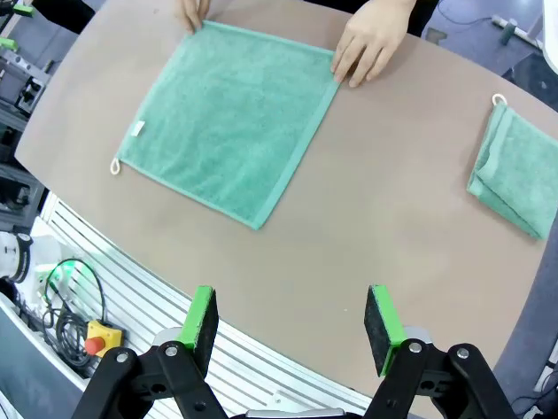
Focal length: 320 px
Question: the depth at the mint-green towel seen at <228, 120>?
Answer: 53.3 centimetres.

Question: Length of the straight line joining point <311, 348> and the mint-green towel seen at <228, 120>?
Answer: 39.2 centimetres.

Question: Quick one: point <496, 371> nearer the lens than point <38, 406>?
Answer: No.

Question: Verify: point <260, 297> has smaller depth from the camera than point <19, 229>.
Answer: Yes.

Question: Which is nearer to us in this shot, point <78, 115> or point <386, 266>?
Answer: Point <386, 266>.

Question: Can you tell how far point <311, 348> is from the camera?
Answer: 44.8 centimetres.

